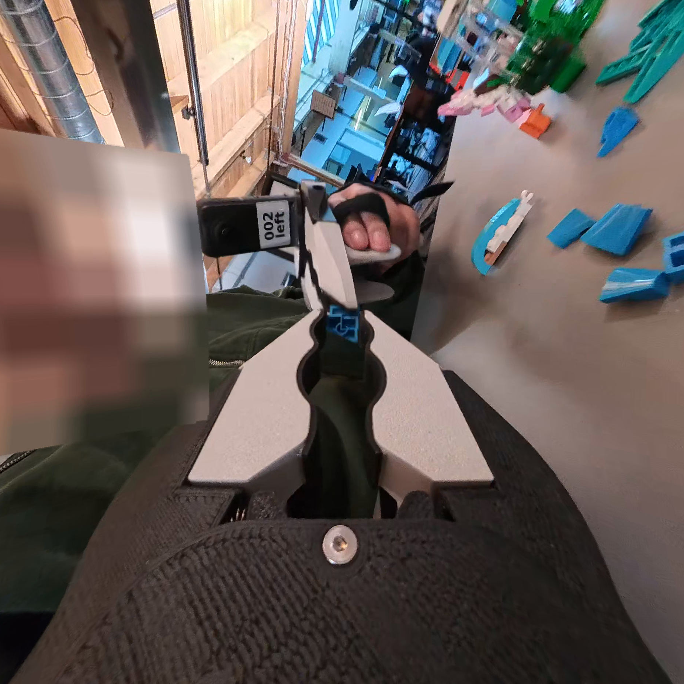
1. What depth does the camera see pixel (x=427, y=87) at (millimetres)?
In camera coordinates, pixel (x=427, y=87) has a depth of 3705 millimeters.
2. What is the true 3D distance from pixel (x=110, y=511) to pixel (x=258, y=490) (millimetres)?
Measured in 3D, the distance from pixel (x=110, y=511) to pixel (x=258, y=490) is 28 millimeters.
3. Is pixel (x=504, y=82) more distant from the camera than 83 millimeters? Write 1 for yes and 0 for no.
1
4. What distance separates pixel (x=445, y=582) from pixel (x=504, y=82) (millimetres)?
The straight-line distance between pixel (x=445, y=582) and pixel (x=504, y=82) is 271 millimeters.
